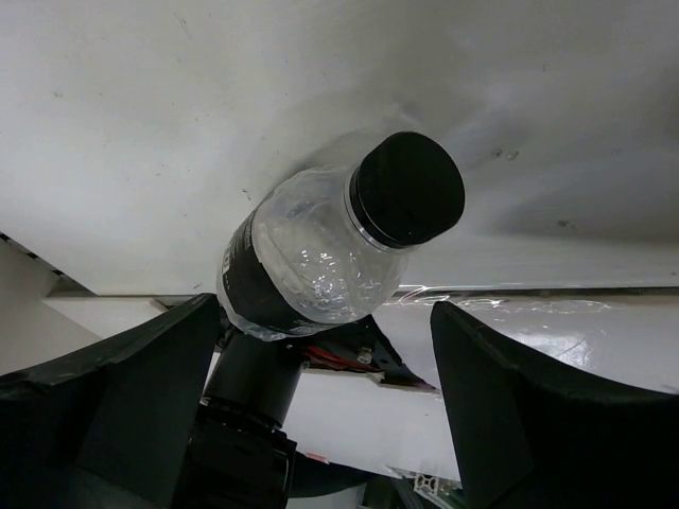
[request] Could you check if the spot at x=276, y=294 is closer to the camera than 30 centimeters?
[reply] Yes.
